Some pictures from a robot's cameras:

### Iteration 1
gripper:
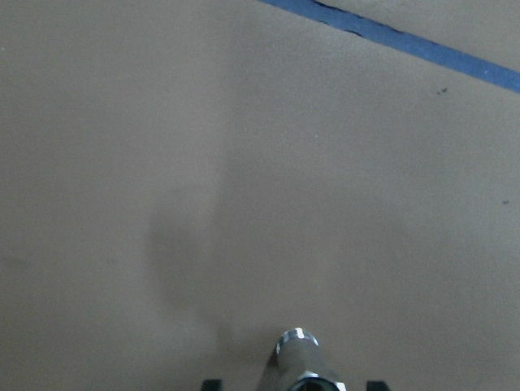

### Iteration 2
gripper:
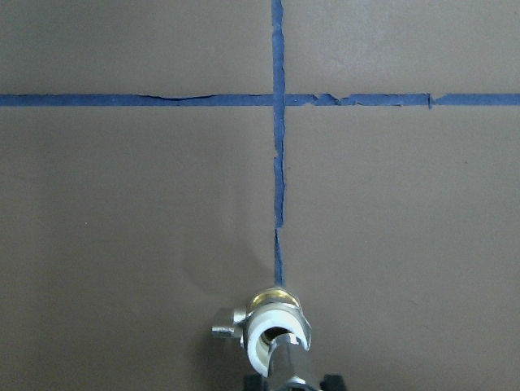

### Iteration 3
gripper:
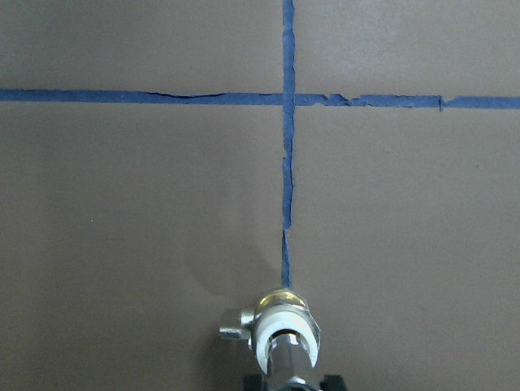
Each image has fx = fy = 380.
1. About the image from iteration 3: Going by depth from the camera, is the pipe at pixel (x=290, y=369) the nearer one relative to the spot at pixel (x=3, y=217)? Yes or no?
yes
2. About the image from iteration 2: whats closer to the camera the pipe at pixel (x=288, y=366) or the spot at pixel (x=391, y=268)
pipe at pixel (x=288, y=366)
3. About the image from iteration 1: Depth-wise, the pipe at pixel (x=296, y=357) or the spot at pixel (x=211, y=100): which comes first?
pipe at pixel (x=296, y=357)
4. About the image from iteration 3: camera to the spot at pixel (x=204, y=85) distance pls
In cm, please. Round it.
31
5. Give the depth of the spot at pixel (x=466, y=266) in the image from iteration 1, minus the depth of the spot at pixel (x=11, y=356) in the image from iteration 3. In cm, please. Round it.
-10
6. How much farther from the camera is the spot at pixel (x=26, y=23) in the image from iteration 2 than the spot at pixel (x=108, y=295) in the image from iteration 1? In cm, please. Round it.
12
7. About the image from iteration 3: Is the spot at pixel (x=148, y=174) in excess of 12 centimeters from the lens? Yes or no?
yes
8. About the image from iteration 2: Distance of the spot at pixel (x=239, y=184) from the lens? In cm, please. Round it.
31
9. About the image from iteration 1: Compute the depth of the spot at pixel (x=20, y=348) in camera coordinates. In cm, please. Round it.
19
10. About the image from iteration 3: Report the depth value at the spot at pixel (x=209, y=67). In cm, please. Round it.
31
